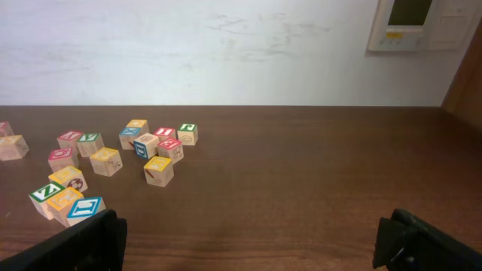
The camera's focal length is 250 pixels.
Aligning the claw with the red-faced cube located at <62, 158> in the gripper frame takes 268 millimeters to the left and 113 millimeters down.
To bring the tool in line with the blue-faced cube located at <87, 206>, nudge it left.
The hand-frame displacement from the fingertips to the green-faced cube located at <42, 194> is 243 millimeters to the left, 120 millimeters down and 167 millimeters forward.
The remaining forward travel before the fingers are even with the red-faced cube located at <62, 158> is 244 millimeters.
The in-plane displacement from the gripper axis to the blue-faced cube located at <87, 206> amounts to 178 millimeters to the left and 123 millimeters down.
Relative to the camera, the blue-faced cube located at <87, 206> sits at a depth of 283 millimeters.
